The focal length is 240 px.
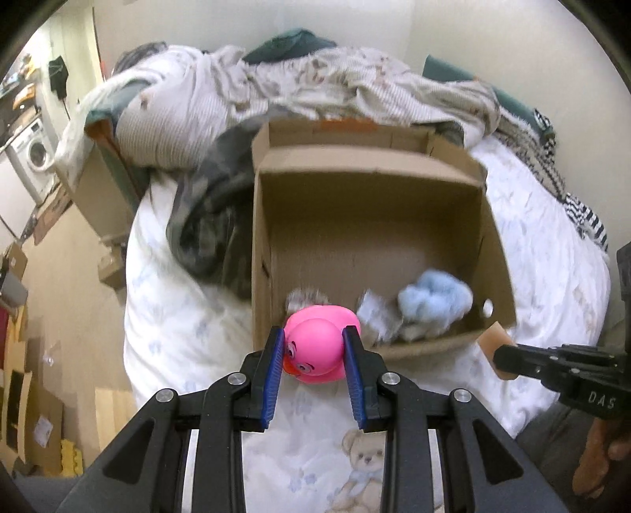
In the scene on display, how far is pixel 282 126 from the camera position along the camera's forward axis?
0.349 metres

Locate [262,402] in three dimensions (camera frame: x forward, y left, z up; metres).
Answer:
(0.073, 0.017, -0.046)

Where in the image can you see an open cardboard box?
(260,244)

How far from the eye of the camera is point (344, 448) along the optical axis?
0.680 feet

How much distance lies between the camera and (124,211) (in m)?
0.647

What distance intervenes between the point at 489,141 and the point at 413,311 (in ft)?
3.044

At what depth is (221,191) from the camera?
314 millimetres

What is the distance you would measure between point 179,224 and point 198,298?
0.319 ft

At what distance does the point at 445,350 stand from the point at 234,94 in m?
0.743

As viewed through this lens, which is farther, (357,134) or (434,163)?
(357,134)

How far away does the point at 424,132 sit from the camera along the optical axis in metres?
0.359

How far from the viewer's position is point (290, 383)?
246 mm

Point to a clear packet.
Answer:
(370, 313)

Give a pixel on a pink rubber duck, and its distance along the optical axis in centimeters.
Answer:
(315, 345), 11.0 centimeters

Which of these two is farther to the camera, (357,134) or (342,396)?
(357,134)

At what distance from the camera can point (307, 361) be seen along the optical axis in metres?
0.110

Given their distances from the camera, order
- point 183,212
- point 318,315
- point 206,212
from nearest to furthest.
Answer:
point 318,315, point 183,212, point 206,212

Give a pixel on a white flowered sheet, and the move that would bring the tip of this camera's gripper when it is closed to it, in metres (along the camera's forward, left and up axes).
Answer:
(165, 323), offset (0.139, 0.192, -0.037)

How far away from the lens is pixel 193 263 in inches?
11.08

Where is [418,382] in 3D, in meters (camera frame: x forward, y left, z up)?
(0.248, -0.126, -0.136)

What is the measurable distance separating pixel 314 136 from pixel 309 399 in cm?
38.3

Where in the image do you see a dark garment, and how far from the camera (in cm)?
[209,225], 29.8 cm
